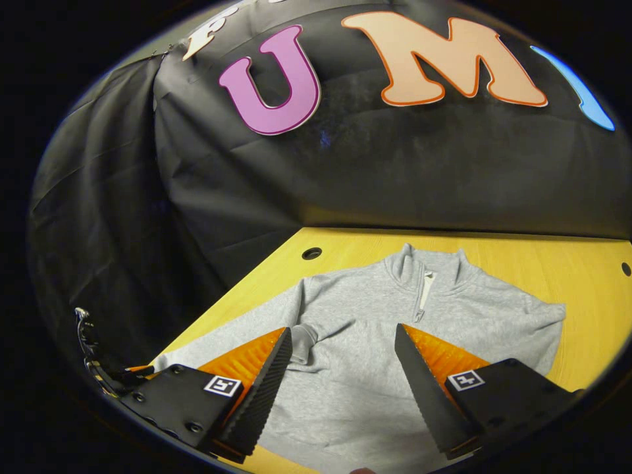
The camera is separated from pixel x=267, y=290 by 475 mm.
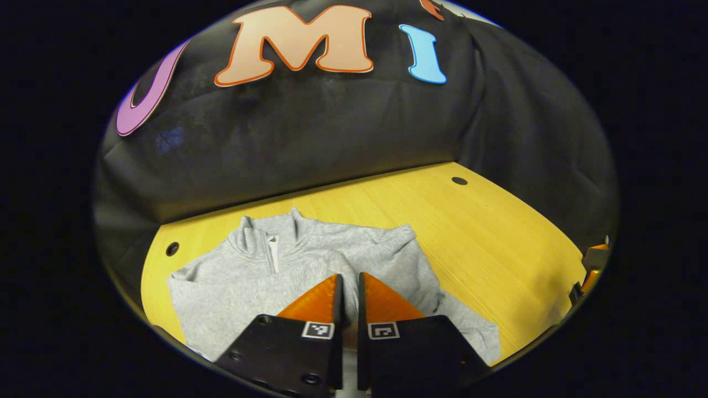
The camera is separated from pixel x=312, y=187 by 462 mm.
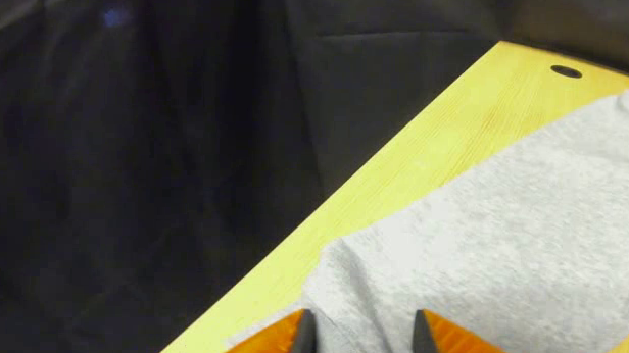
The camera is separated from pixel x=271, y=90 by 640 mm.
